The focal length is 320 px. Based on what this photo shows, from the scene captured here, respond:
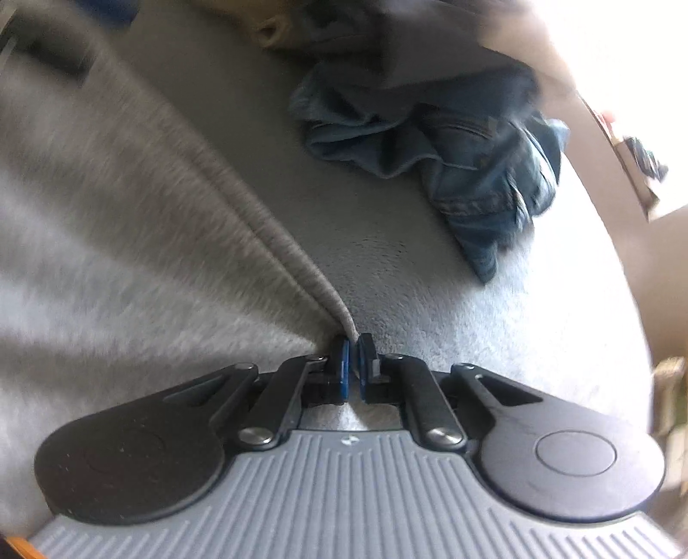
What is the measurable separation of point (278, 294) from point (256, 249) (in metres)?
0.023

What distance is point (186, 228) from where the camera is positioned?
12.3 cm

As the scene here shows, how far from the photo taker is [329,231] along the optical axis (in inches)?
6.89

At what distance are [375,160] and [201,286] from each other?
4.85 inches

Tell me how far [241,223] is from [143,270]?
0.048 meters

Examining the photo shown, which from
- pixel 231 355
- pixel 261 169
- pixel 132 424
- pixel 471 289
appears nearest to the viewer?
pixel 132 424

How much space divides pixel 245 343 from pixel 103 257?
2.86 inches

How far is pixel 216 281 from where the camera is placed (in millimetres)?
125

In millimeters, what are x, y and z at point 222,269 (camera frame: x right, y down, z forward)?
(-54, -2, 127)

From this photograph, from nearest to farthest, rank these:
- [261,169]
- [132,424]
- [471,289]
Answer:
[132,424], [261,169], [471,289]

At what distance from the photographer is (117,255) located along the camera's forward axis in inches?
4.27

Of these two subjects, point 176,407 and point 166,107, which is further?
point 166,107

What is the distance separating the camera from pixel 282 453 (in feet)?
0.181

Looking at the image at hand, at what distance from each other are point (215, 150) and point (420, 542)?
0.554 feet

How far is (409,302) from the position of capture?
0.188 meters

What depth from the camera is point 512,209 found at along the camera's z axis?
0.194 meters

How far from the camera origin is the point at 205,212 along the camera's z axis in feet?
0.424

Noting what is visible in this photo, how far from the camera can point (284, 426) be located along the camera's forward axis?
64mm

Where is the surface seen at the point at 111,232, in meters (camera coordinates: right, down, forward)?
(-0.102, -0.018, 0.108)

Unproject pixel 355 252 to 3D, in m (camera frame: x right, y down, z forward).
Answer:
(0.003, -0.013, 0.180)

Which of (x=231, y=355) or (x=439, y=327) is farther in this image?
(x=439, y=327)

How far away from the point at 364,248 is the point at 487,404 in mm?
128

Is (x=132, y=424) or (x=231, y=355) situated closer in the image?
(x=132, y=424)
